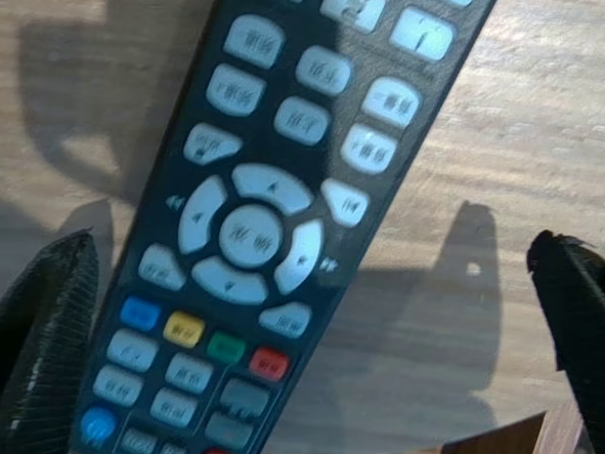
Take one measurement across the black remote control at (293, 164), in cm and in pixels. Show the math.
True size ≈ 4.7 cm
Edge pixels: (178, 105), (385, 211)
Size in the image = √((385 - 178)² + (211 - 105)²) = 233 px
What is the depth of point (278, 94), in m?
0.13
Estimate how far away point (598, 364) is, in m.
0.09
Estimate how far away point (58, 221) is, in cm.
15.3
